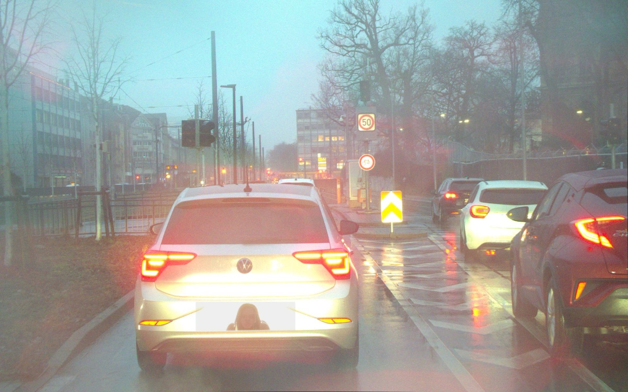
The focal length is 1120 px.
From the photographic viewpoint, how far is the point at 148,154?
7533 mm

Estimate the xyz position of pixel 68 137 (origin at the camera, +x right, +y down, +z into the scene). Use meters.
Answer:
(-1.56, -0.35, 7.18)

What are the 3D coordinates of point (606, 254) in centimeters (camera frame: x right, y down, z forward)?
(218, 46, 829)

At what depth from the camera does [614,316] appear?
8.20 m

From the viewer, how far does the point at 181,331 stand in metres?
7.84

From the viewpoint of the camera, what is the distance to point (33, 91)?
7166 millimetres

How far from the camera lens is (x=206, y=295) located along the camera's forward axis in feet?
25.7

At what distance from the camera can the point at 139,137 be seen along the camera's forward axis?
24.3 feet

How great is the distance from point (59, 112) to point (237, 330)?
1953 millimetres

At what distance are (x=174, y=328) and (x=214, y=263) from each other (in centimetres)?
53

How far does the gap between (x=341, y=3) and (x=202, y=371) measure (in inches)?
1337

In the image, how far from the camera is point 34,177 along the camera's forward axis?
23.7 feet

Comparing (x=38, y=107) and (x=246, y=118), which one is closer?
(x=38, y=107)

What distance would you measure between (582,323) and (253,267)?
250 centimetres

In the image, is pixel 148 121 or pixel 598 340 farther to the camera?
pixel 598 340

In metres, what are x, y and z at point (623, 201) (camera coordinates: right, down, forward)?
(2.29, 0.07, 8.23)

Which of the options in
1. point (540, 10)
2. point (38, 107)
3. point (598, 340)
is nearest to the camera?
point (38, 107)

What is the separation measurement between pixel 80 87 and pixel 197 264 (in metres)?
1.48

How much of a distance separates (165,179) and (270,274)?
99 centimetres

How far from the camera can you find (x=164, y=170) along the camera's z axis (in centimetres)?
761

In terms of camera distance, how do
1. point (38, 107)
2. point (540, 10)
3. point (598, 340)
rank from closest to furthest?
1. point (38, 107)
2. point (598, 340)
3. point (540, 10)

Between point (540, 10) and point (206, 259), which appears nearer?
point (206, 259)

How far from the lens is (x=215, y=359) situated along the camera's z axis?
7715 millimetres
